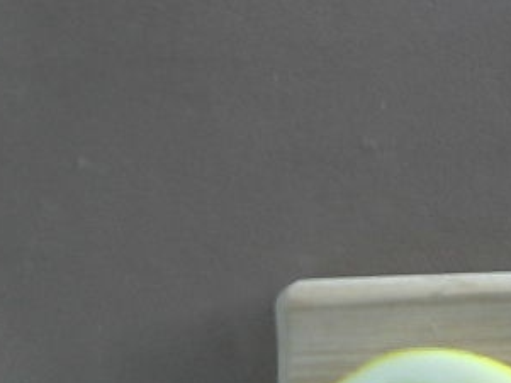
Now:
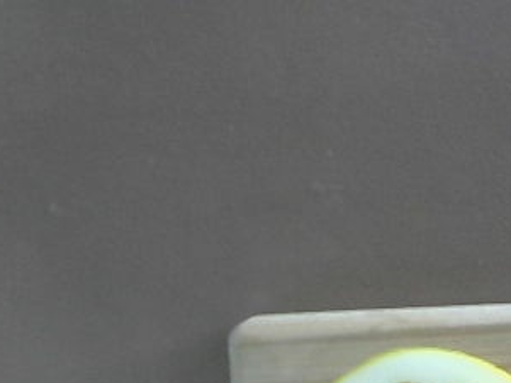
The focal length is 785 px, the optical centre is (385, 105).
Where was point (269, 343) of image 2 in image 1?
[320, 308]
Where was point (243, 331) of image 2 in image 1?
[291, 295]
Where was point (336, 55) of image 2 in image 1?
[390, 0]
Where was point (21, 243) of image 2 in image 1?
[47, 200]
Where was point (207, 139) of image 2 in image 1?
[250, 90]
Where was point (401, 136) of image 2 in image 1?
[460, 88]
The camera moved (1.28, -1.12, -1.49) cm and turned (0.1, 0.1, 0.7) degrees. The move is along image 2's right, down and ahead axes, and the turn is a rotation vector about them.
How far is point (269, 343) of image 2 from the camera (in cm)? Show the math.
In image 1: (320, 308)
Lens distortion: small
Without the rotation = (320, 308) rotated by (-0.1, -0.1, -0.7) degrees = (321, 310)
Disparity in x = 321 − 269 = 52 px
Pixels from centre = 321 − 385 = -64 px
Depth = (focal length × move right − pixels from centre × move ahead) ÷ disparity = (785 × 1.28 − (-64) × (-1.49)) ÷ 52 = (1004.8 − 95.36) ÷ 52 = 909.44 ÷ 52 = 17.5 cm
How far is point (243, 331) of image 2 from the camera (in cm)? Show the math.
In image 1: (291, 295)
Lens distortion: small
Without the rotation = (291, 295) rotated by (-0.1, -0.1, -0.7) degrees = (292, 298)
Disparity in x = 292 − 243 = 49 px
Pixels from centre = 292 − 385 = -93 px
Depth = (focal length × move right − pixels from centre × move ahead) ÷ disparity = (785 × 1.28 − (-93) × (-1.49)) ÷ 49 = (1004.8 − 138.57) ÷ 49 = 866.23 ÷ 49 = 17.7 cm
